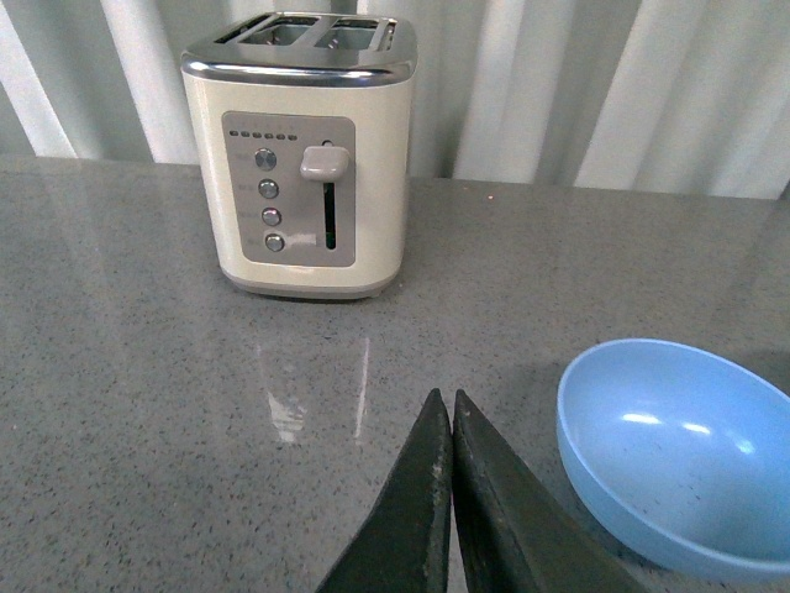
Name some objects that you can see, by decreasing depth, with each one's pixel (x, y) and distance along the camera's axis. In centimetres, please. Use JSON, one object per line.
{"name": "white curtain", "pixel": [693, 96], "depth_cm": 57.5}
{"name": "cream toaster", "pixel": [300, 120], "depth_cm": 30.4}
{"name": "light blue bowl", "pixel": [681, 452], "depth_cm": 28.8}

